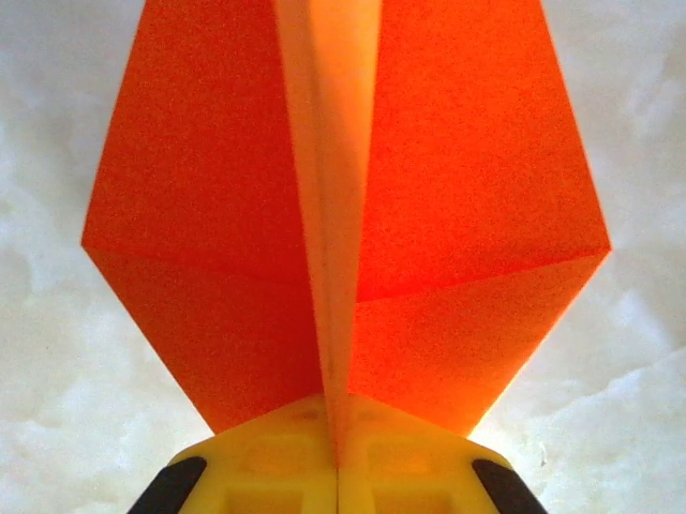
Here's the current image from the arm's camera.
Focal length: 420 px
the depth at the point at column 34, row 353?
0.111 m
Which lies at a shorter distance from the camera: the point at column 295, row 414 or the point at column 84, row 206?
The point at column 295, row 414
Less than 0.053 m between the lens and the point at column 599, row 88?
No
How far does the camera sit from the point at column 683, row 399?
0.128 m
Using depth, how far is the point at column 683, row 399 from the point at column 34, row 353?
0.189 m
